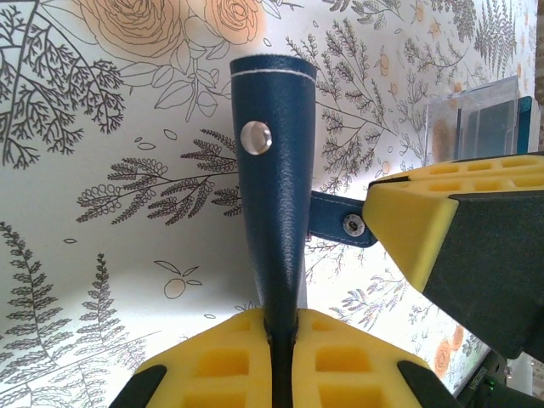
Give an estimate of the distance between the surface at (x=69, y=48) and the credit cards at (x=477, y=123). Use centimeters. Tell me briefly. Looks like 26.0 centimetres.
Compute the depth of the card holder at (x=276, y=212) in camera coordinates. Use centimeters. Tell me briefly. 6.9 centimetres or so.
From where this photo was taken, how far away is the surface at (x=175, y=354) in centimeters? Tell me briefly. Depth: 6.7 centimetres.
